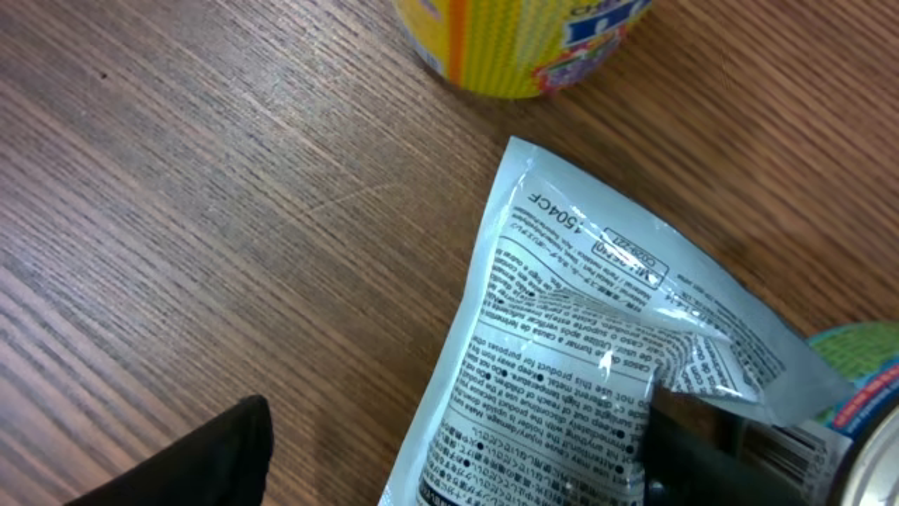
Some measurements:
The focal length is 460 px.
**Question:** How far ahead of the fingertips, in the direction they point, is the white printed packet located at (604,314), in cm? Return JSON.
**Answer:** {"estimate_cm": 0.9}

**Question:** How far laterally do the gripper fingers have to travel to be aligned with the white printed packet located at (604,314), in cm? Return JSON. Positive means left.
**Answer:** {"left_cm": -3.3}

